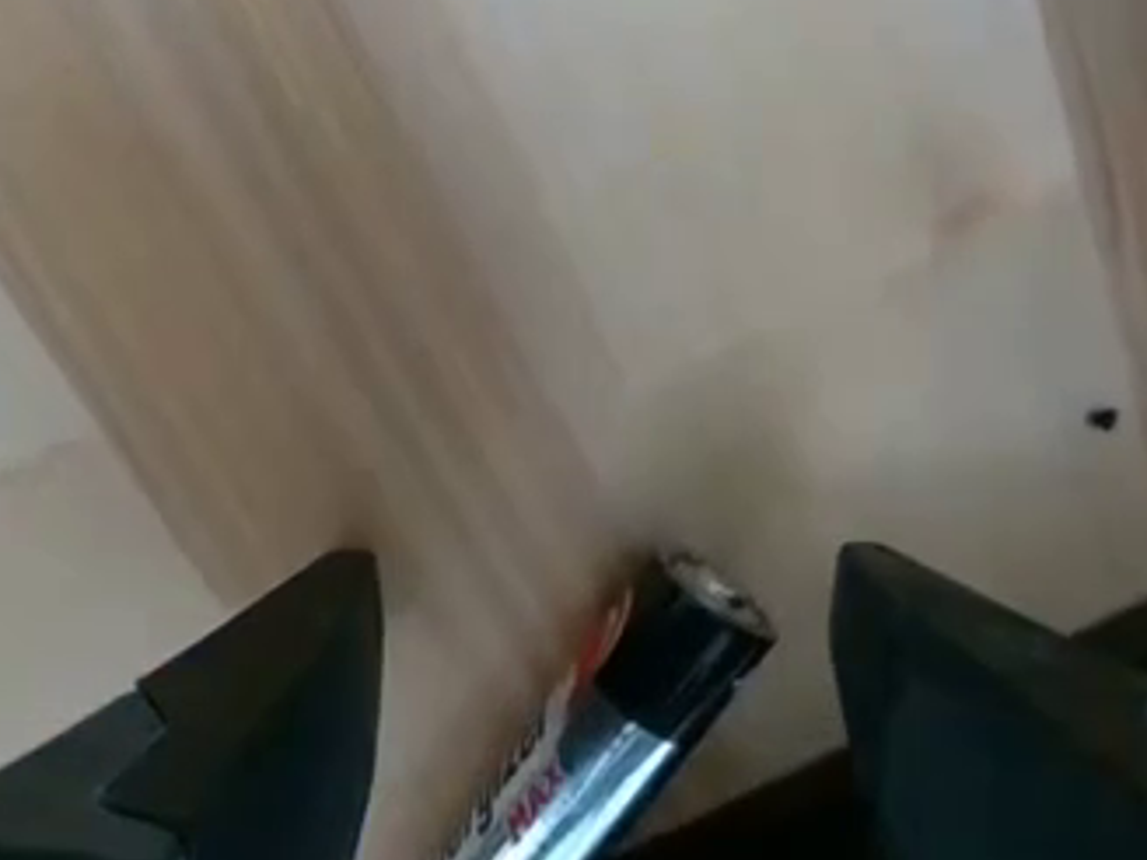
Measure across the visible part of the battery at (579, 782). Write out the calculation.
True size ≈ 1.2 cm
Endpoints: (522, 738), (630, 821)
Size in the image = sqrt((630 - 522)^2 + (821 - 738)^2) = 136 px
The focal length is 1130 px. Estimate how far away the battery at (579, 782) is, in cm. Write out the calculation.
Distance = focal length * true size / size in the image = 1130 * 1.2 / 136 = 10.0 cm
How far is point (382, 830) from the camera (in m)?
0.114
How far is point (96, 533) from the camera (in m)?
0.096
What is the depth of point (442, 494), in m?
0.099
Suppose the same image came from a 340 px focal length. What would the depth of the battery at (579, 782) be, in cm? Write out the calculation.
Distance = focal length * true size / size in the image = 340 * 1.2 / 136 = 3.0 cm
